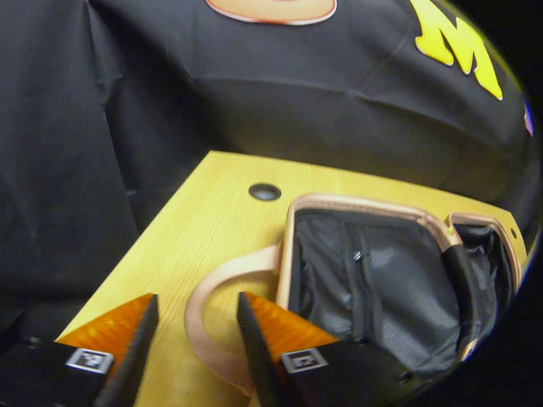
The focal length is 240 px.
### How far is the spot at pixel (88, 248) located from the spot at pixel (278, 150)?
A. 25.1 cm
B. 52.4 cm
B. 52.4 cm

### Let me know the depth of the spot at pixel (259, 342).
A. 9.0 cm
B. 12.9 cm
A. 9.0 cm

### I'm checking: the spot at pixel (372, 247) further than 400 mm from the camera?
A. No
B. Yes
A. No

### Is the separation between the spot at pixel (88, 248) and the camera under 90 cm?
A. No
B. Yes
B. Yes

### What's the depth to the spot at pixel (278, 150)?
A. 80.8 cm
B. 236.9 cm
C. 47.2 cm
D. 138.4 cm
C. 47.2 cm

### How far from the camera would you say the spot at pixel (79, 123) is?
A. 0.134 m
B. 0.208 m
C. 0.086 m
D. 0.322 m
D. 0.322 m

